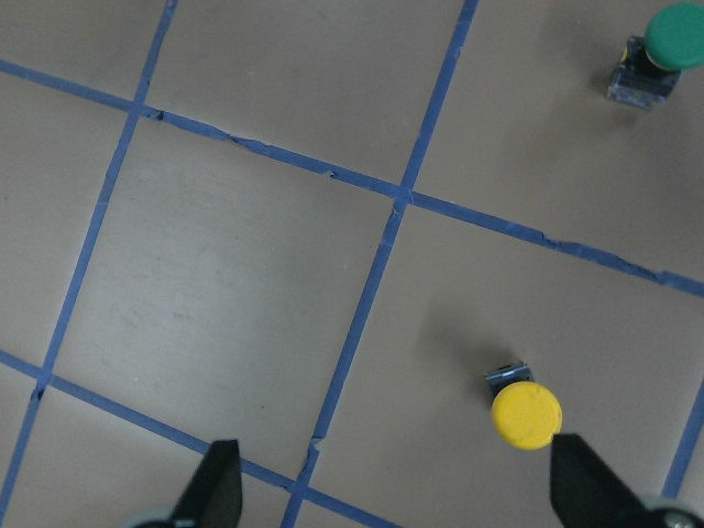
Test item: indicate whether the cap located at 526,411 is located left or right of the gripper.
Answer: right
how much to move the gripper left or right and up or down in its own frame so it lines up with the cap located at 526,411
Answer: 8.6 centimeters right, then 4.1 centimeters down
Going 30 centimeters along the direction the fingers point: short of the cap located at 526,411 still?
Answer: no
